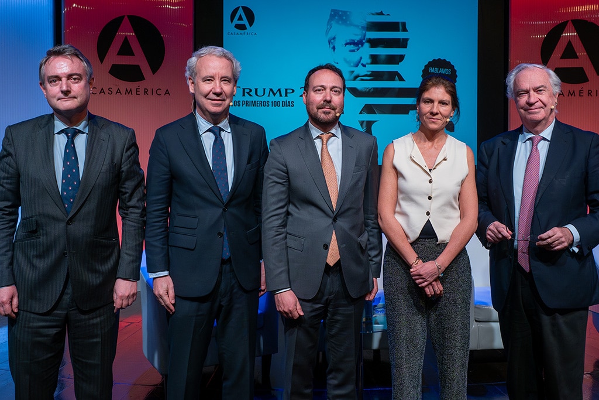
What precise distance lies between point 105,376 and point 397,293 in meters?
1.32

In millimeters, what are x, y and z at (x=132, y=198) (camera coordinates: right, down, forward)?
(-738, -8, 2203)

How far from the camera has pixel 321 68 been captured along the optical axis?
2.30 m

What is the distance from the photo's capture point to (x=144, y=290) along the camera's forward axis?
3051 mm

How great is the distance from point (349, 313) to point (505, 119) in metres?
4.46

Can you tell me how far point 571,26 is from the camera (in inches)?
229

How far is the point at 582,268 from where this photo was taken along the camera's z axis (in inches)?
90.2

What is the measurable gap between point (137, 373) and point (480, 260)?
275cm

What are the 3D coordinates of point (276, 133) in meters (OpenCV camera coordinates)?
(-0.27, -0.76, 5.77)

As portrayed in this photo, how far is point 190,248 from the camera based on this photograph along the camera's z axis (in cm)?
220

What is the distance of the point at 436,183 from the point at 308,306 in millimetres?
796

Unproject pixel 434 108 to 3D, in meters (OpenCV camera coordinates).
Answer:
(0.61, -0.41, 2.25)

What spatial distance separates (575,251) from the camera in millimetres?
2266

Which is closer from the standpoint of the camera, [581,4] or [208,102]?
[208,102]

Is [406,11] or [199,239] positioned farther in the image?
[406,11]

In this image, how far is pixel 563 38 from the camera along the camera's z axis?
582 cm

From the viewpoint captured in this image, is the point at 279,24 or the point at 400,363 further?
the point at 279,24

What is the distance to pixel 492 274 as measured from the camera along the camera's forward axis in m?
2.47

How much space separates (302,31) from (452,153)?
12.5 feet

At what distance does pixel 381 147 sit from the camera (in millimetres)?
5762

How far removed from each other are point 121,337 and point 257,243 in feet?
8.86
